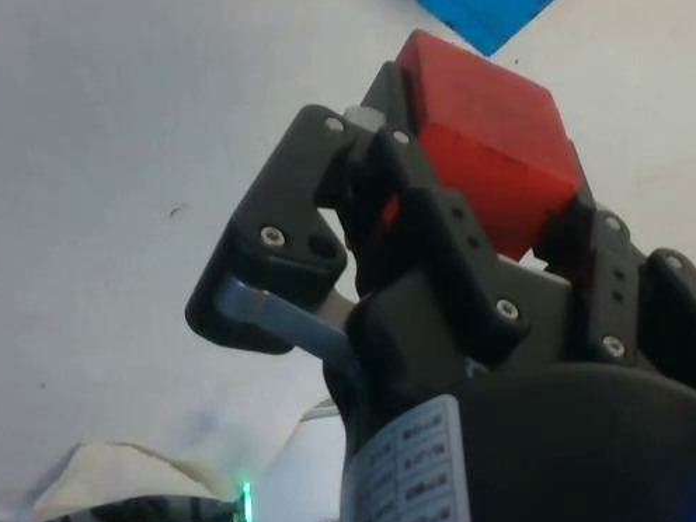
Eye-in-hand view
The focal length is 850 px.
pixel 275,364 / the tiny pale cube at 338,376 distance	not visible
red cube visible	yes
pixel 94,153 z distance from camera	48 centimetres
